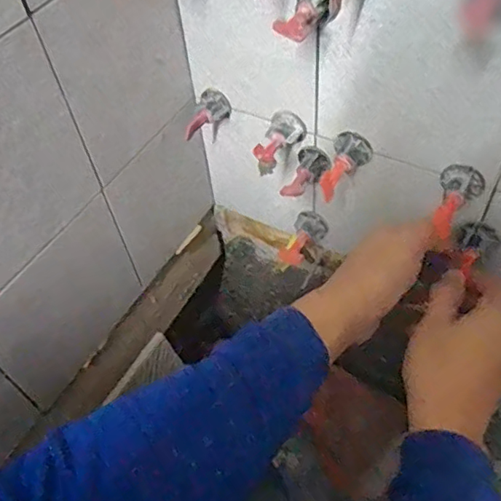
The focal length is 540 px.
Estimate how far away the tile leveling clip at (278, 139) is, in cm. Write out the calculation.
Endpoints: (303, 122), (258, 170)
Physical size ≈ 5.6 cm
Size in the image = sqrt((303 - 258)^2 + (170 - 122)^2) = 66 px
Depth = focal length * physical size / size in the image = 540 * 5.6 / 66 = 45.8 cm
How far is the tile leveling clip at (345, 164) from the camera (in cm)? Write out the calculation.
Endpoints: (369, 142), (321, 192)
Physical size ≈ 5.6 cm
Size in the image = sqrt((369 - 321)^2 + (192 - 142)^2) = 69 px
Depth = focal length * physical size / size in the image = 540 * 5.6 / 69 = 43.8 cm
